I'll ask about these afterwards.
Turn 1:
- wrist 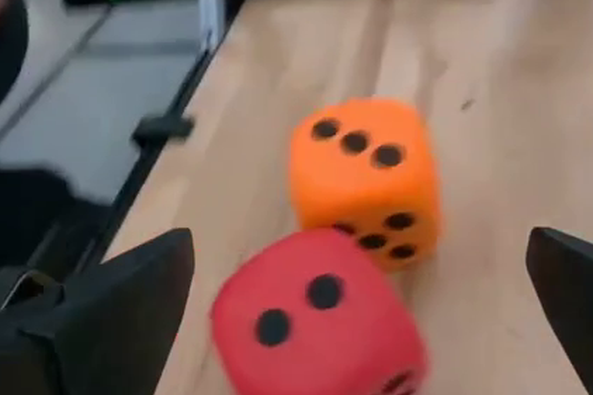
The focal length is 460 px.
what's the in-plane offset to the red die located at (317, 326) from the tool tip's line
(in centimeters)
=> left: 1.0, then down: 7.0
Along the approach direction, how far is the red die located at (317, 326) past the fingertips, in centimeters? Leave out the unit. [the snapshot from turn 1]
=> 5.9
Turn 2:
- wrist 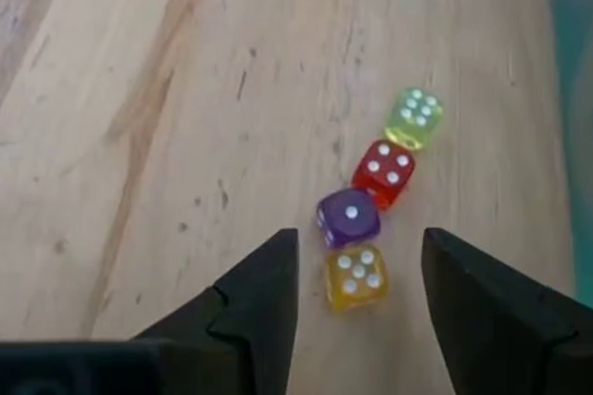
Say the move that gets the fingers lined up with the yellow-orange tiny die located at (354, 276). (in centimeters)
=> left: 0.1, then down: 1.0
